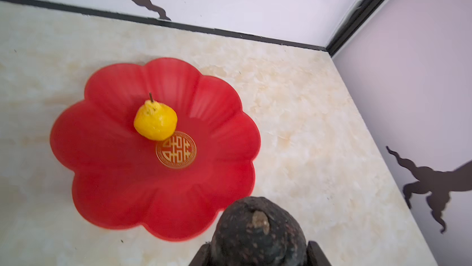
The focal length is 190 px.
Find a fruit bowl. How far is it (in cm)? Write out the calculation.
Location: (163, 186)
Opposite edges: (139, 224), (172, 58)
Size in the image = sqrt((172 - 139)^2 + (224 - 58)^2) = 169 px
Actual size: about 23.0 cm
Distance = focal length * actual size / size in the image = 190 * 23.0 / 169 = 25.9 cm
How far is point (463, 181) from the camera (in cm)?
47.2
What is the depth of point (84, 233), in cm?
22.1
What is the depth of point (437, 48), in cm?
47.6
